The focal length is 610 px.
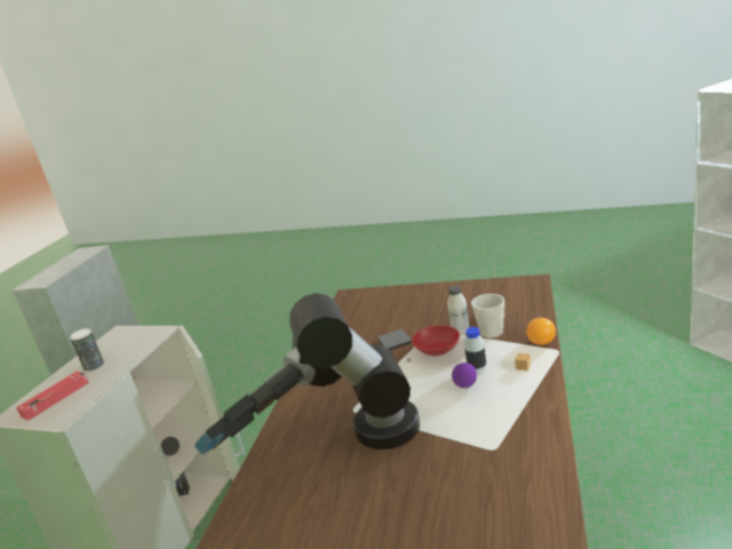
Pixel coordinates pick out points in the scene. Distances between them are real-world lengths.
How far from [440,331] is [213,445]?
2.119 feet

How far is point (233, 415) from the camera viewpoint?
3.894 feet

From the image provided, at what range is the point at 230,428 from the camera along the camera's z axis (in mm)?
1248

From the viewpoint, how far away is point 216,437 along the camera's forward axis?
1.186 m

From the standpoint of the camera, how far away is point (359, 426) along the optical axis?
1.259m

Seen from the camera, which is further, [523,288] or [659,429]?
[659,429]

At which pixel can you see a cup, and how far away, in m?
(488,317), 1.516 m

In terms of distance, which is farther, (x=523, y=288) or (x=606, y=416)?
(x=606, y=416)

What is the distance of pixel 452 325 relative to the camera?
158.6 centimetres

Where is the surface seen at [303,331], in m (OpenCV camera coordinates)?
(-0.113, 0.102, 1.100)

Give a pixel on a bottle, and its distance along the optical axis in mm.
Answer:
[458,310], 1557 mm

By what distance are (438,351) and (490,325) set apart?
0.511ft

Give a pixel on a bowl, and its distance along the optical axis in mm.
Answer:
(436,340), 1571 mm

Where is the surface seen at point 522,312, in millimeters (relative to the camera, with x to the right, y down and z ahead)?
(415, 103, 1636)

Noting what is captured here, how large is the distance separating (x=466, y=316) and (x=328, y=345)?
0.555 meters

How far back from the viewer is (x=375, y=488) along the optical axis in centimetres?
113.6

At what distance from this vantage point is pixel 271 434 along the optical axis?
134.7 centimetres

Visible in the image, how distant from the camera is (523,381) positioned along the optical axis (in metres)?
1.357

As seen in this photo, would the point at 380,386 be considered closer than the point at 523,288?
Yes

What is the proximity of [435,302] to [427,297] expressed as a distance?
0.043 m
